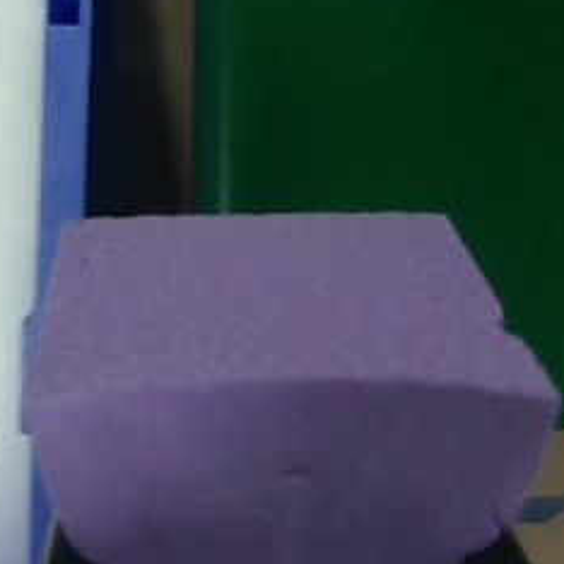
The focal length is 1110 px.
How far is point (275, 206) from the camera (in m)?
0.35
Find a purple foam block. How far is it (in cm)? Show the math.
Location: (285, 408)
Edges: (42, 467), (536, 467)
Span in pixels = 536 - 42 = 494 px
Actual span ~ 5.7 cm
Depth = focal length * actual span / span in pixels = 1110 * 5.7 / 494 = 12.8 cm
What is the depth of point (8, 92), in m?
0.39
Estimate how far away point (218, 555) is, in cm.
13.0
